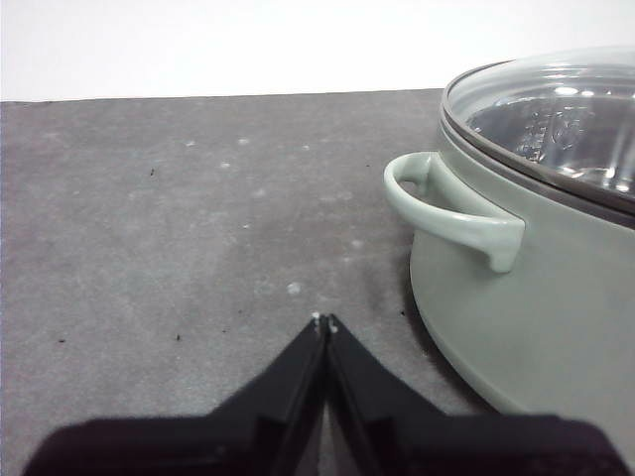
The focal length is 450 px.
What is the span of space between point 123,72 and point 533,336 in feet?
2.298

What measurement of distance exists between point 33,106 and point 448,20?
2.111 ft

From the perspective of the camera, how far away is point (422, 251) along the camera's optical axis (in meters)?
0.260

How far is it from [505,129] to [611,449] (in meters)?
0.271

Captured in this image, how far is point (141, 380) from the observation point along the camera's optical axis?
0.857 feet

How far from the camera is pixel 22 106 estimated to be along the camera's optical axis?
678 millimetres

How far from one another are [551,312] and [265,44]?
24.83 inches

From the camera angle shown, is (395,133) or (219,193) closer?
(219,193)

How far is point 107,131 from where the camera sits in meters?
0.590

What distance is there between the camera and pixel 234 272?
1.128ft

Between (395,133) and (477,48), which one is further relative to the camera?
(477,48)

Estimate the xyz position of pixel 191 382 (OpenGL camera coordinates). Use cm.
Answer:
(-7.6, -8.3, -26.0)

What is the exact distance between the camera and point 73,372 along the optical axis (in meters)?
0.266

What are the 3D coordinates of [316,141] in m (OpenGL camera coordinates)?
(-0.011, 0.122, -0.561)

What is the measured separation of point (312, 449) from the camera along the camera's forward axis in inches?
4.12

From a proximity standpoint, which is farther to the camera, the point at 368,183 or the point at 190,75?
the point at 190,75

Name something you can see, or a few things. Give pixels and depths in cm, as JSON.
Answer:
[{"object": "steamer", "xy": [536, 298], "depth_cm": 18.0}, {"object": "dark table", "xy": [179, 217], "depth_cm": 41.1}]

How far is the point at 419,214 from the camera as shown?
183 millimetres
